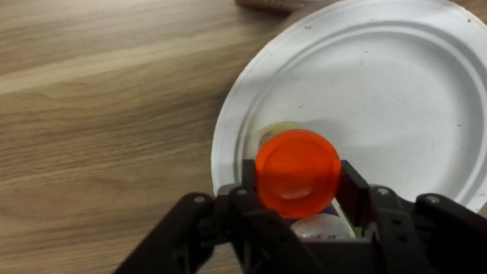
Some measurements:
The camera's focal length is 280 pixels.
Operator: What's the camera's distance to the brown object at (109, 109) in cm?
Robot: Approx. 20.2 cm
